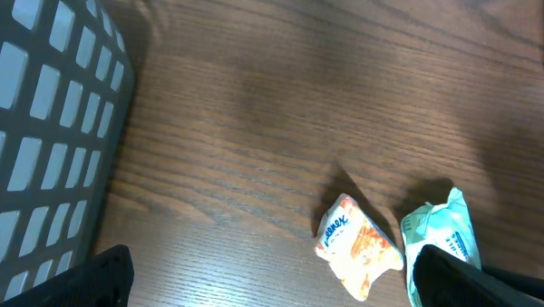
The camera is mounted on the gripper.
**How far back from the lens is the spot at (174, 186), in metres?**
about 0.258 metres

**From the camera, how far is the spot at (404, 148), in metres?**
about 0.265 metres

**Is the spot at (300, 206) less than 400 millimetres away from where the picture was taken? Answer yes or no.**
yes

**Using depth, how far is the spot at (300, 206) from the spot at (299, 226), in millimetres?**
about 17 millimetres

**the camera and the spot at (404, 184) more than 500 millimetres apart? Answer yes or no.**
no

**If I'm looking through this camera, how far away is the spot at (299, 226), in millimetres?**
about 256 millimetres

